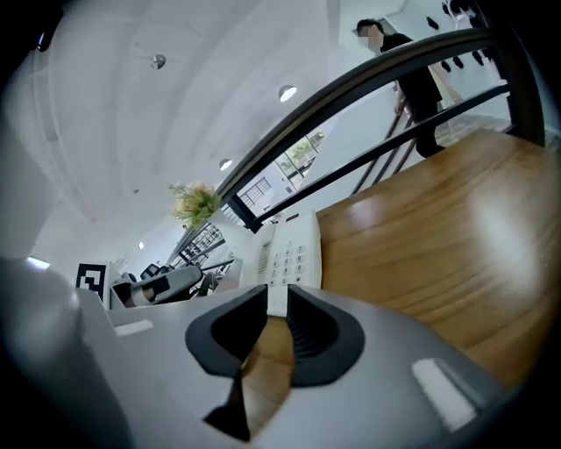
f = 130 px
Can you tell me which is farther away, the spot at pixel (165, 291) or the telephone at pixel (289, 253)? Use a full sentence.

As for the spot at pixel (165, 291) and the telephone at pixel (289, 253), the farther away is the telephone at pixel (289, 253).

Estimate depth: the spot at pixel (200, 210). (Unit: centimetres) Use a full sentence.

Looking through the camera, the spot at pixel (200, 210) is about 38.6 centimetres away.

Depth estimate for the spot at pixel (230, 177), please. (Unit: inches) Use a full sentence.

Along the camera's viewing axis, the spot at pixel (230, 177) is 25.2 inches out.

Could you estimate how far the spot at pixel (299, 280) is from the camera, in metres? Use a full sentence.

The spot at pixel (299, 280) is at a depth of 0.252 metres.

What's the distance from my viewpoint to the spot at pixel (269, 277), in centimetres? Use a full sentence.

In camera coordinates, the spot at pixel (269, 277) has a depth of 30.2 centimetres.

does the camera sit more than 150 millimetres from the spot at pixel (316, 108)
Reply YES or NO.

YES.

